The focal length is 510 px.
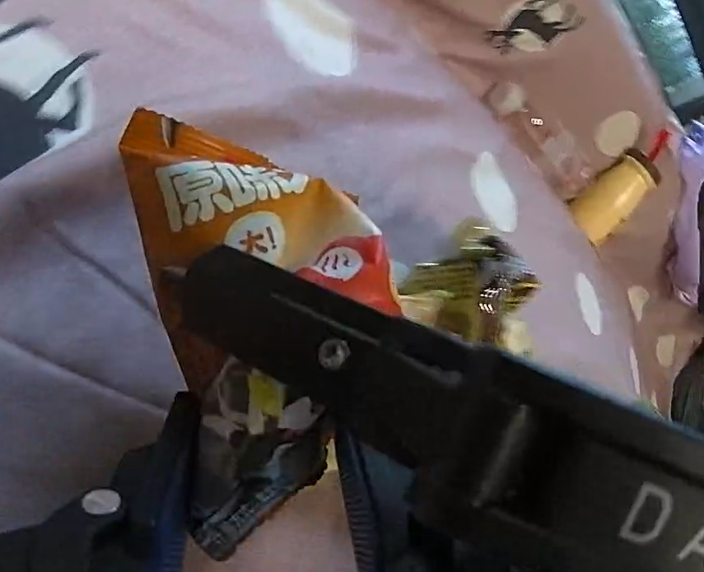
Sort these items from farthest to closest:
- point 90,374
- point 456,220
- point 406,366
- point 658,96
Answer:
point 658,96, point 456,220, point 90,374, point 406,366

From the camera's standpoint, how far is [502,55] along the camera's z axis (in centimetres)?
48.1

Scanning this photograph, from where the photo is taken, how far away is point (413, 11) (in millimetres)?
442

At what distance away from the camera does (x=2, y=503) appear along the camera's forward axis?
0.094 meters

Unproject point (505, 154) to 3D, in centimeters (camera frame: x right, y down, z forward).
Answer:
(14.4, -11.9, 44.1)

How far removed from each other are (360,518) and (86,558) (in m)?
0.047

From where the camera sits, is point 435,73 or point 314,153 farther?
point 435,73

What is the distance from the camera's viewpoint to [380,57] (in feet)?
1.039

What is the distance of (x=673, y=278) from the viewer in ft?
2.263

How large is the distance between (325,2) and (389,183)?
13.3 cm

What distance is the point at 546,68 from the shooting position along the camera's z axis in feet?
1.619

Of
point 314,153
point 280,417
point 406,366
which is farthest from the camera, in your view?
point 314,153

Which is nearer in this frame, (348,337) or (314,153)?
(348,337)

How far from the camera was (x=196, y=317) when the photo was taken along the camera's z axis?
9.2cm

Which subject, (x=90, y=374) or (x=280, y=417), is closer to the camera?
(x=280, y=417)

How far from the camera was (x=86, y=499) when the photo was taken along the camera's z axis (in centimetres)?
7.1

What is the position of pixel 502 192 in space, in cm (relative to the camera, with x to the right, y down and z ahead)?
(12.6, -7.6, 40.0)

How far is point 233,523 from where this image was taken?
95 millimetres

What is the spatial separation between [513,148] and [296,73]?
29.8 cm

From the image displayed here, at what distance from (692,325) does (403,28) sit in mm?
815

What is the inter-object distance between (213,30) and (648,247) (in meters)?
0.691

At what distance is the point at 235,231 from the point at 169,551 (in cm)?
6.5

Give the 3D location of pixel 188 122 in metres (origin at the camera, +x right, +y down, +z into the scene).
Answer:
(-0.060, -0.062, 0.175)
